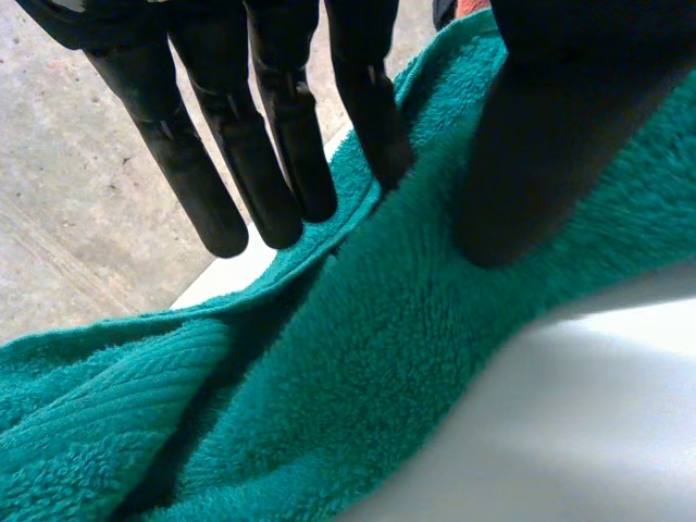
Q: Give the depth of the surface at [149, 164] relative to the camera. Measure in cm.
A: about 55.1 cm
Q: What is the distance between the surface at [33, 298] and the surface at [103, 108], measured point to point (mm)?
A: about 244 mm
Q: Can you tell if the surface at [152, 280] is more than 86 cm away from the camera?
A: no
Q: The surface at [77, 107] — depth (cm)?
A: about 50.7 cm
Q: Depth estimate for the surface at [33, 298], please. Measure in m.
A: about 0.456 m
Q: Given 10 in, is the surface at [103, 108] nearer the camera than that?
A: no
